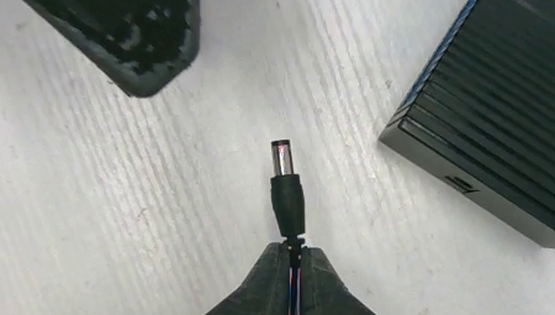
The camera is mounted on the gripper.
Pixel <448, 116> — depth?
It's about 14.8 centimetres away.
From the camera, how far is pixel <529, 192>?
Around 14.5 centimetres.
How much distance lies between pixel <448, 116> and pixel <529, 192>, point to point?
My estimate is 3.1 centimetres.
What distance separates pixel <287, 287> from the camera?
Roughly 13.1 centimetres from the viewpoint.
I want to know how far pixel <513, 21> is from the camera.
The depth is 15.1 centimetres.
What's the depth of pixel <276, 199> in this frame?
Close to 14.7 centimetres.
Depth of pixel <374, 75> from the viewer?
About 17.7 centimetres from the camera.
